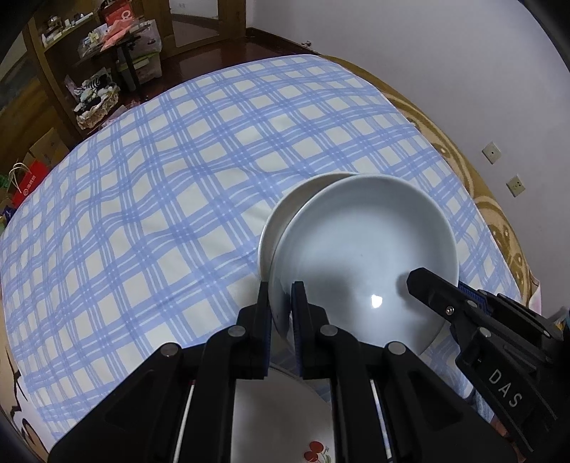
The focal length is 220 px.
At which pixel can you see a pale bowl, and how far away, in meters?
(363,256), 0.142 meters

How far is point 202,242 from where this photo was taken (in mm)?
204

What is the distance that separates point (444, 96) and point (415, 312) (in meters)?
1.133

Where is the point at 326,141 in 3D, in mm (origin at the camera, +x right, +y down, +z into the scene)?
(57, -115, 262)

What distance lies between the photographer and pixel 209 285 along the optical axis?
19.1cm

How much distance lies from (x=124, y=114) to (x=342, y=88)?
39.6cm

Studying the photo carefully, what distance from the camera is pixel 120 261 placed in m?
0.190

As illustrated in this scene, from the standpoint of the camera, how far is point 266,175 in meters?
0.232

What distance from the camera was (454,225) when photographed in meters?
0.232

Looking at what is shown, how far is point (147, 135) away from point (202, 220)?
182 millimetres

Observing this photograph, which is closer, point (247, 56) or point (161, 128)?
point (161, 128)

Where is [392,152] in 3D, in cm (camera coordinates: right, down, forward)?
(15.4, -11.1, 26.8)

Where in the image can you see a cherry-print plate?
(314,452)

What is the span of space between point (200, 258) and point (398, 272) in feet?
0.560

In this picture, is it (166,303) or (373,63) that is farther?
(373,63)

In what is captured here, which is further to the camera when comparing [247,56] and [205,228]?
[247,56]

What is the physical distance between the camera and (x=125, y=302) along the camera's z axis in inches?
6.95

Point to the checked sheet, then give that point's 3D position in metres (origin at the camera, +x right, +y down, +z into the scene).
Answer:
(160, 199), at (-0.137, -0.037, 0.219)

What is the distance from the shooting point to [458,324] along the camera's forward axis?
0.260 feet

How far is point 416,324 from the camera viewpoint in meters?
0.129
